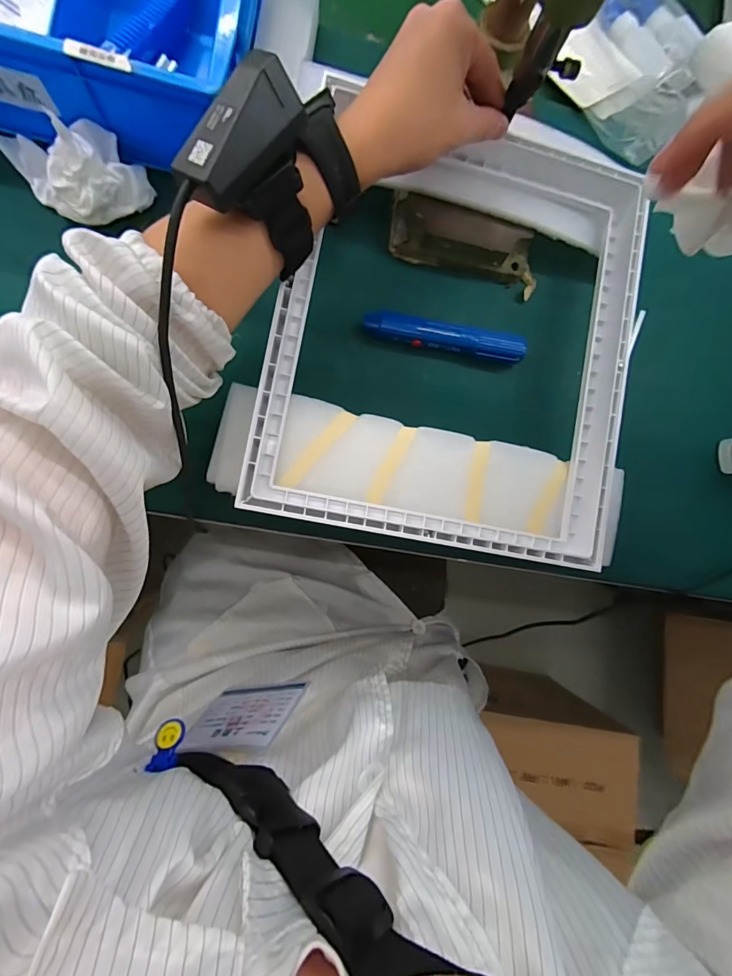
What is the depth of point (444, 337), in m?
0.351
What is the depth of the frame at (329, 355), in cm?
32.3
